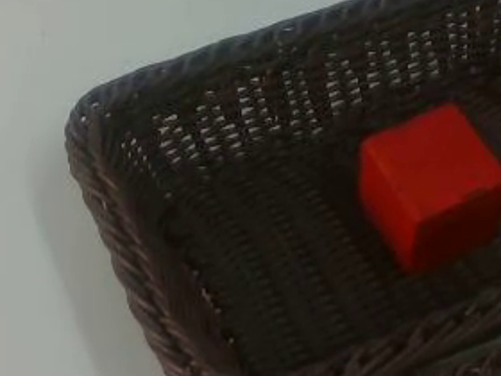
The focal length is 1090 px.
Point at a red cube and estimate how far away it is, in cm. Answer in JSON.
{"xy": [433, 185], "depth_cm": 48.2}
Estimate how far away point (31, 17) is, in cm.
64.3
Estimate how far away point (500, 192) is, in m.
0.488
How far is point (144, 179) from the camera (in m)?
0.529
